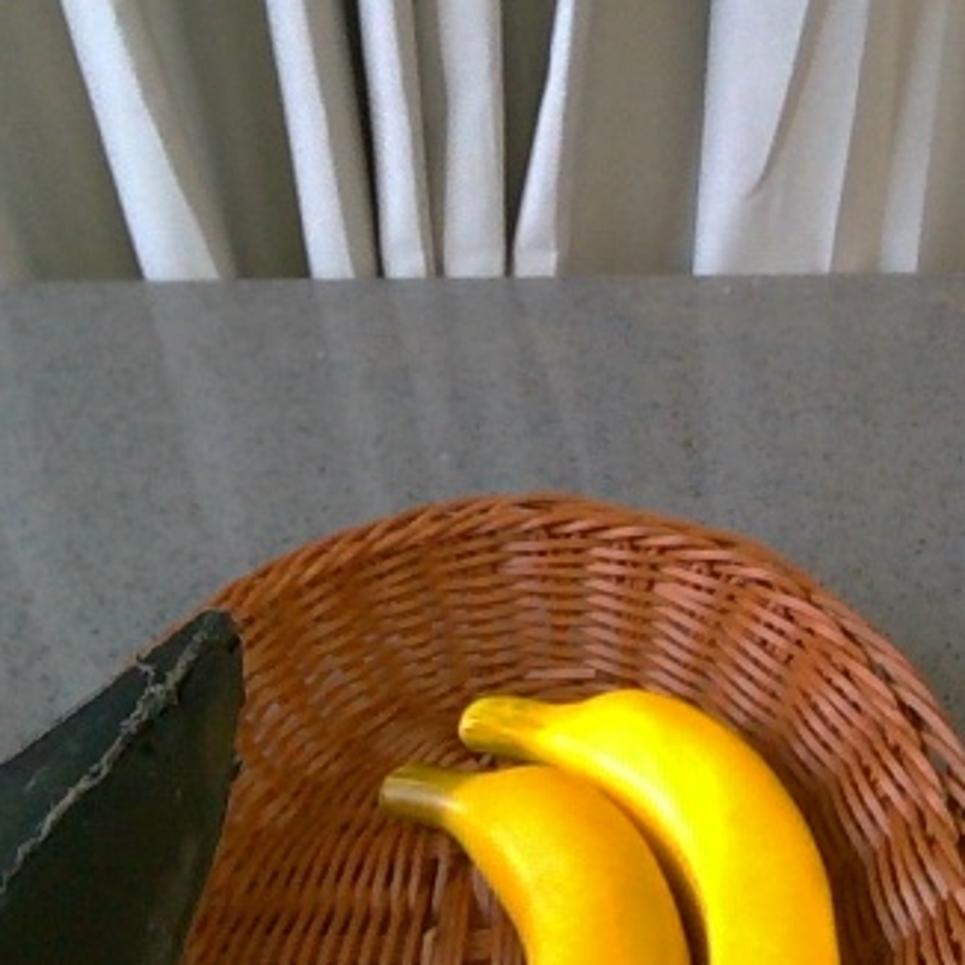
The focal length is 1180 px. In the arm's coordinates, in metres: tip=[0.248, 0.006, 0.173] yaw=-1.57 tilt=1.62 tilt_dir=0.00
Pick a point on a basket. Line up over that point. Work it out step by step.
Basket: at (353, 951)
Where the gripper would land: below the picture
Offset right in the picture ≈ -0.091 m
Offset up in the picture ≈ 0.133 m
Picture right, in the arm's axes = (cos(yaw), sin(yaw)) = (cos(-1.57), sin(-1.57)) = (0.001, -1.000)
Picture up, in the arm's axes = (-sin(yaw), cos(yaw)) = (1.000, 0.001)
Move = offset right · picture right + offset up · picture up = -0.091 · (0.001, -1.000) + 0.133 · (1.000, 0.001) = (0.133, 0.091) m
Target = tip + move = (0.248, 0.006) + (0.133, 0.091) = (0.381, 0.097) m
Distance to move = √(0.133² + 0.091²) = 0.161 m
Already lined up (within 0.02 m)? 0.161 ≥ 0.02, so no
